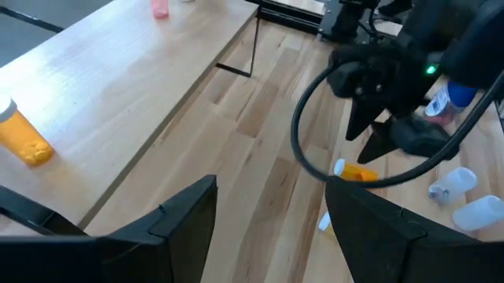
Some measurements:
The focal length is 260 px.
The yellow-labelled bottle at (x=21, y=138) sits 21.0 cm from the gripper's fingertips.
